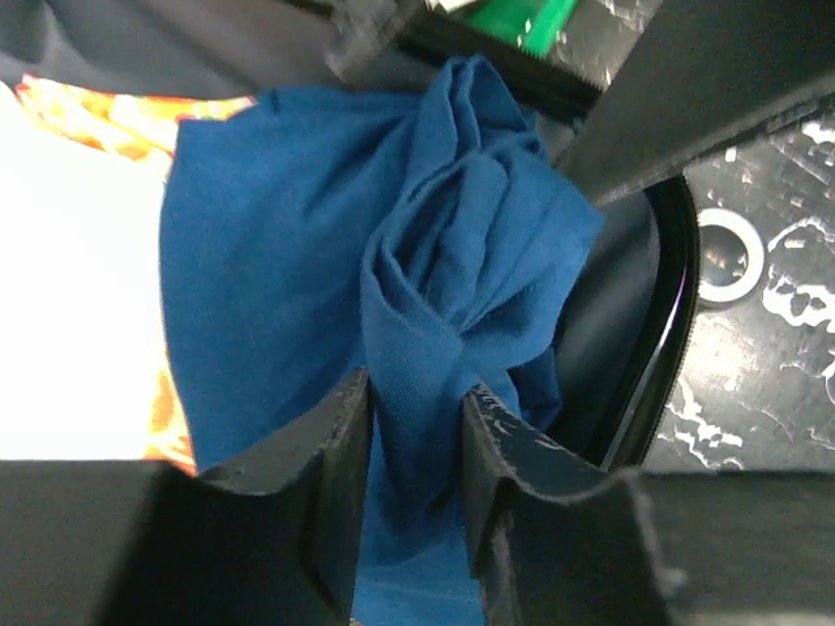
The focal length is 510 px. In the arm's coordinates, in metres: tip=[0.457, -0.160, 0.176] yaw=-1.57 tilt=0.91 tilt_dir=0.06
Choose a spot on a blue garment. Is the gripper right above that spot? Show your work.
Blue garment: at (418, 326)
Going straight down, the gripper lands at: (412, 383)
Offset right in the image: about 0.004 m
Offset up in the image: about 0.016 m
Image right, in the arm's axes = (cos(yaw), sin(yaw)) = (cos(-1.57), sin(-1.57)) = (0.001, -1.000)
Image up, in the arm's axes = (-sin(yaw), cos(yaw)) = (1.000, 0.001)
Move = offset right * image right + offset up * image up = 0.004 * (0.001, -1.000) + 0.016 * (1.000, 0.001) = (0.016, -0.004) m
New position = tip + move = (0.457, -0.160) + (0.016, -0.004) = (0.473, -0.164) m
Distance to move = sqrt(0.016^2 + (-0.004)^2) = 0.016 m
Lined up (within 0.02 m)? 0.016 < 0.02, so yes
